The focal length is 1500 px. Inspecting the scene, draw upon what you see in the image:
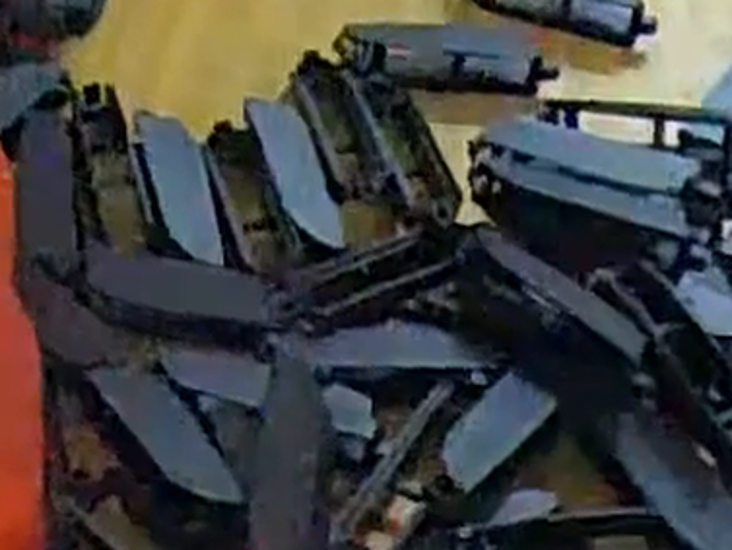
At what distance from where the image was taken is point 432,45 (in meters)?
0.535

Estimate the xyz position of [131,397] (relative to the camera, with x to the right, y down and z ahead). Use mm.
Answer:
(-64, 34, 414)

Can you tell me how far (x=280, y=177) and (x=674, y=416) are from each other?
150mm

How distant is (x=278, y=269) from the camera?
45.0 cm

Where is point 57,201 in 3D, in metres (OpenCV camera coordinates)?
(-0.095, -0.023, 0.466)

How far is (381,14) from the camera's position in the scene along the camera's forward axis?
0.547m

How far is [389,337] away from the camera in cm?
43.3

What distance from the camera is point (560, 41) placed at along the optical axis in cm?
53.9

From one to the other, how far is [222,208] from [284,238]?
0.077ft

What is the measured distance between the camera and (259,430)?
412 mm

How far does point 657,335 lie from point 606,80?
13.5cm

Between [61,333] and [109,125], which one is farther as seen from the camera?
[109,125]

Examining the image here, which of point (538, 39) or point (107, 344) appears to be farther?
point (538, 39)

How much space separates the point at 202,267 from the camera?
450 mm

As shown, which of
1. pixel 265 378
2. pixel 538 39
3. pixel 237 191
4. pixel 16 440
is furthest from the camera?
pixel 538 39

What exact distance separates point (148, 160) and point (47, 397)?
105mm

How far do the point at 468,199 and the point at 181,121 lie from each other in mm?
102

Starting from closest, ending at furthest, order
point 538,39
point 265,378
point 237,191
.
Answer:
1. point 265,378
2. point 237,191
3. point 538,39

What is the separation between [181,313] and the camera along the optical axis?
43.6 cm

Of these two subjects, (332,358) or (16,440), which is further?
(332,358)

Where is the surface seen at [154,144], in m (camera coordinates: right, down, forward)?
(-0.068, -0.042, 0.488)

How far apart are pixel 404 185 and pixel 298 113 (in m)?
0.052

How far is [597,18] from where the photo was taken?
0.546 metres
